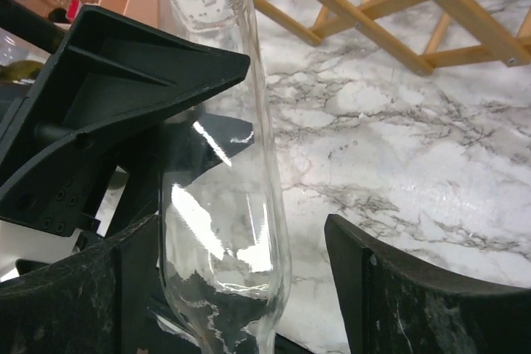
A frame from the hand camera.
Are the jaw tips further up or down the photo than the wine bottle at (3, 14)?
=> Down.
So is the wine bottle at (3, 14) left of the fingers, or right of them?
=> Left.
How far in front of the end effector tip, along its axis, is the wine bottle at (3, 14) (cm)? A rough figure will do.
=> Approximately 20 cm.
